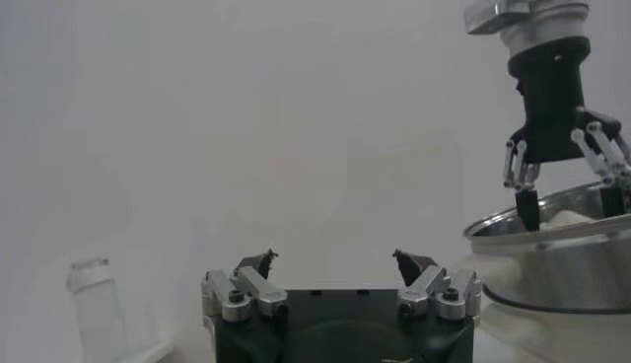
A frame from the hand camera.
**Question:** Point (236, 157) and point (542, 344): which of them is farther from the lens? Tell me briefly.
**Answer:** Point (236, 157) sits farther back.

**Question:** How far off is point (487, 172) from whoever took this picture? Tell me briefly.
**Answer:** 619 mm, roughly.

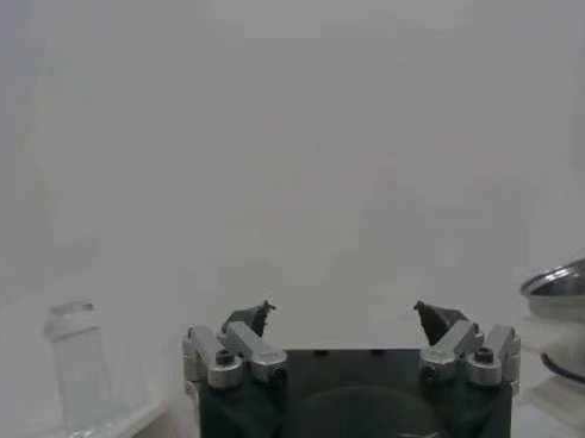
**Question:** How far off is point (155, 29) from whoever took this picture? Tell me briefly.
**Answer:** 672 mm, roughly.

